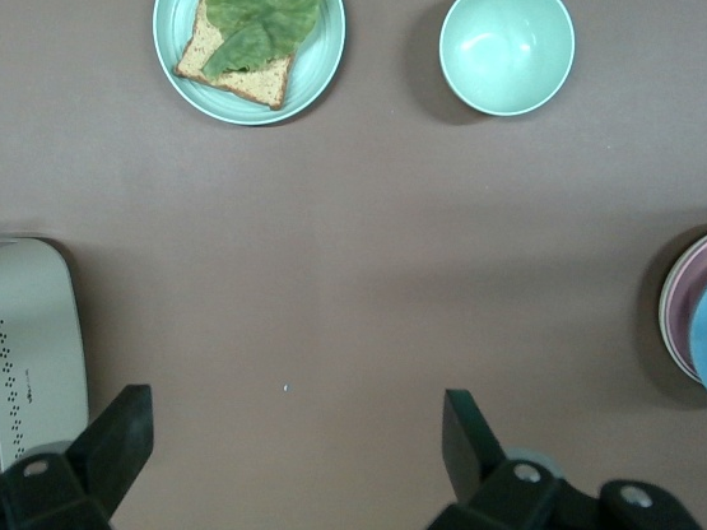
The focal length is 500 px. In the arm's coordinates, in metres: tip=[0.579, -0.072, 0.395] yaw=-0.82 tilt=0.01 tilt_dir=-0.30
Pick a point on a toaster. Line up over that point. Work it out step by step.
Toaster: at (1, 363)
Where the gripper would land: (317, 256)
Error right in the image ≈ -0.270 m
Error up in the image ≈ -0.068 m
Image right, in the arm's axes = (cos(yaw), sin(yaw)) = (cos(-0.82), sin(-0.82)) = (0.682, -0.731)
Image up, in the arm's axes = (-sin(yaw), cos(yaw)) = (0.731, 0.682)
Move = error right × image right + error up × image up = -0.270 × (0.682, -0.731) + (-0.068) × (0.731, 0.682) = (-0.234, 0.151) m
Target = tip + move = (0.579, -0.072) + (-0.234, 0.151) = (0.345, 0.079) m
Distance to move = √((-0.234)² + 0.151²) = 0.278 m
Lined up already (within 0.02 m)? 0.278 ≥ 0.02, so no
